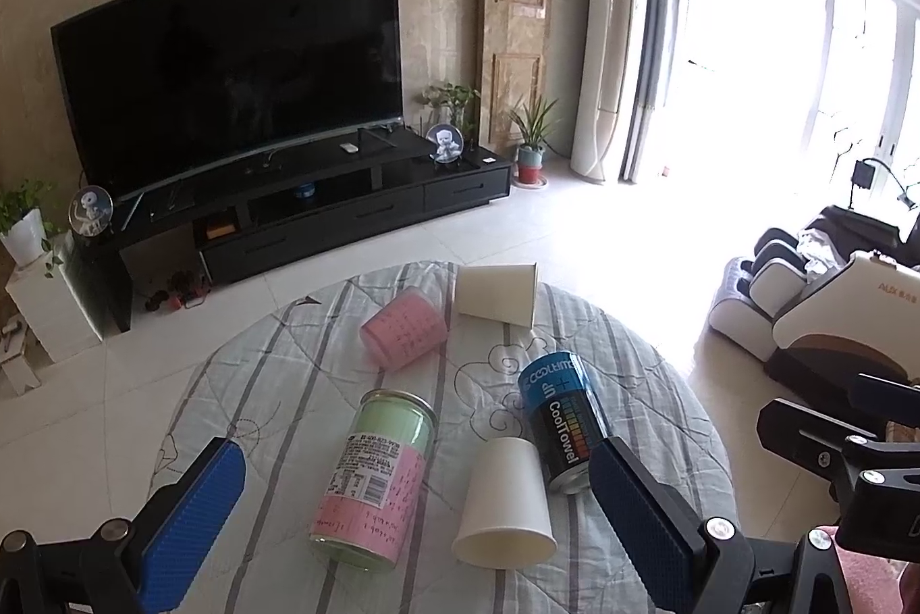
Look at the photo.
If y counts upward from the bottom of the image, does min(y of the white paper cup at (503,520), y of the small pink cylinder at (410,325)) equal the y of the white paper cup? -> yes
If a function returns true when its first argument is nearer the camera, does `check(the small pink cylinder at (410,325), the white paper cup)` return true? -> no
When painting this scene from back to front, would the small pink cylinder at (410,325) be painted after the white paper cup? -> no
